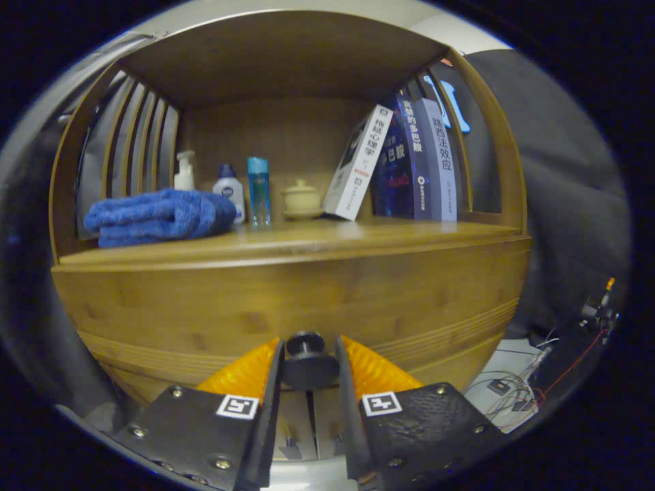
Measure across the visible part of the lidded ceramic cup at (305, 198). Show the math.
Physical size ≈ 6.6 cm
Edge pixels: (283, 200), (320, 197)
Size in pixels = √((320 − 283)² + (200 − 197)²) = 37 px
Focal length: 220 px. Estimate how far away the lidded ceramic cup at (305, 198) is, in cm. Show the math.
Distance = focal length × physical size / size in pixels = 220 × 6.6 / 37 = 39.2 cm
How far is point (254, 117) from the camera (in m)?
0.431
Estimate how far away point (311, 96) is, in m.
0.429
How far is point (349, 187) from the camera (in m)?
0.318
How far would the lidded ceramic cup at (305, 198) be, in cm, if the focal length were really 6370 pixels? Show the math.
Distance = focal length × physical size / size in pixels = 6370 × 6.6 / 37 = 1136.3 cm
